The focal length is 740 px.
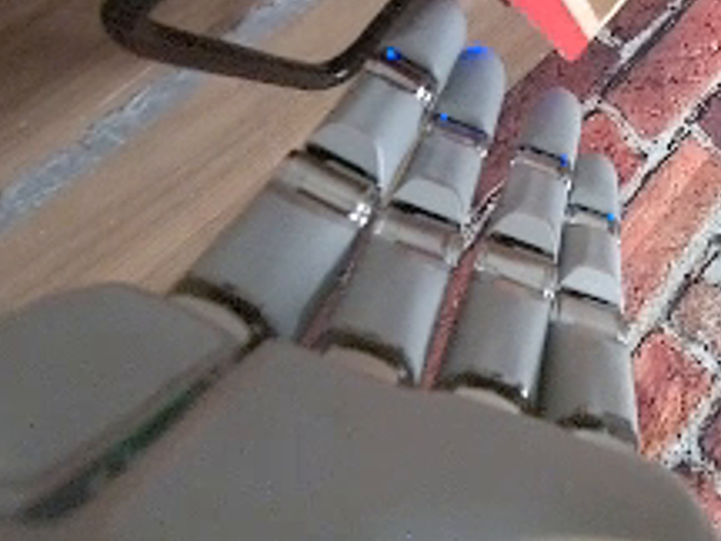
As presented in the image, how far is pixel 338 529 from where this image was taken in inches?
2.58

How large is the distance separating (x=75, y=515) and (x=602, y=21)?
0.625 ft

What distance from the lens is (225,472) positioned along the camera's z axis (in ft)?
0.23

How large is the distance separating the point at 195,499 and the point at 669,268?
51.3 centimetres

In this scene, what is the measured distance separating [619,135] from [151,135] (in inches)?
15.23

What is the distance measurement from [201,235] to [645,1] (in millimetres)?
437

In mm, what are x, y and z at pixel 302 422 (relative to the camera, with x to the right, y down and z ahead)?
(-4, 13, 74)

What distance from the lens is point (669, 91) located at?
571 mm

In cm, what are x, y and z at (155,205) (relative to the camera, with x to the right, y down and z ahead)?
(-7.2, -2.4, 31.8)

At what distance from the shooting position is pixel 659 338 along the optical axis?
0.50 meters

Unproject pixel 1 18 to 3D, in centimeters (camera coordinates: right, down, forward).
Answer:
(-8.0, -5.6, 20.6)

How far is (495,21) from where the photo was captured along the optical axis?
443 mm

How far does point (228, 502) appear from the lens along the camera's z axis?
67mm

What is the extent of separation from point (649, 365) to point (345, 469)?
1.565 feet

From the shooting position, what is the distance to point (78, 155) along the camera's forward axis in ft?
0.87

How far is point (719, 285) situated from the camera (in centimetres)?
51.5

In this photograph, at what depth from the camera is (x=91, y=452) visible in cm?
7.1
